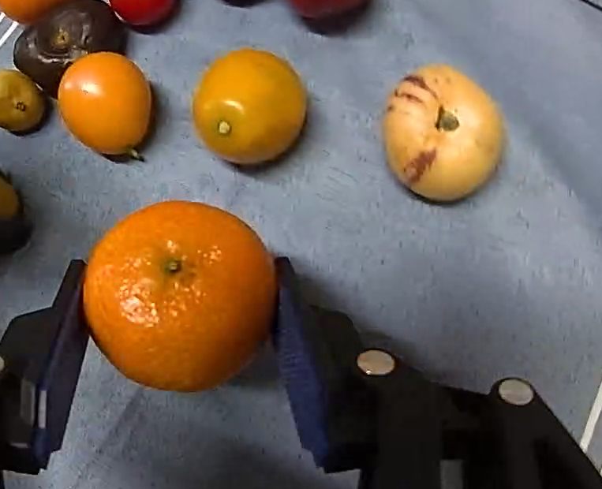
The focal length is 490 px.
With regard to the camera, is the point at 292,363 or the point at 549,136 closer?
the point at 292,363

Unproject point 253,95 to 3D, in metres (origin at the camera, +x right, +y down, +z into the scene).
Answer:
(-0.013, -0.044, 0.139)

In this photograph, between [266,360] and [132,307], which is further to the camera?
[266,360]

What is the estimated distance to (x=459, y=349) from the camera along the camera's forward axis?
0.145 metres

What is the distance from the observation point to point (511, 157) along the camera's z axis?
15.8 centimetres

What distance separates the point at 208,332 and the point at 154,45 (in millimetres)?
143

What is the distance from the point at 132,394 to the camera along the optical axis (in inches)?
5.81

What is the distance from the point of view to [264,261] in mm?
109

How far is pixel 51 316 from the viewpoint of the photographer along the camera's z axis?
3.52 inches

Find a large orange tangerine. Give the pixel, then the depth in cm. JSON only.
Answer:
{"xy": [180, 297], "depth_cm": 9.4}

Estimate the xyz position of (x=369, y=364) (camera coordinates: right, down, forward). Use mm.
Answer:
(13, 22, 86)

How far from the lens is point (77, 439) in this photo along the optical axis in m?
0.142

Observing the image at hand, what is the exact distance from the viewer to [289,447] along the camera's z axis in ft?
0.465

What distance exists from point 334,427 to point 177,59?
0.160m

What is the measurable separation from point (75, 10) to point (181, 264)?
0.143m

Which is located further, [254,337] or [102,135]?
[102,135]

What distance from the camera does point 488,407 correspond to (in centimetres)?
8.0

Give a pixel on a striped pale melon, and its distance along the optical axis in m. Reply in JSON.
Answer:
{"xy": [443, 133], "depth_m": 0.138}

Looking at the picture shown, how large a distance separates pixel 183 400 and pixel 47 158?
4.36 inches
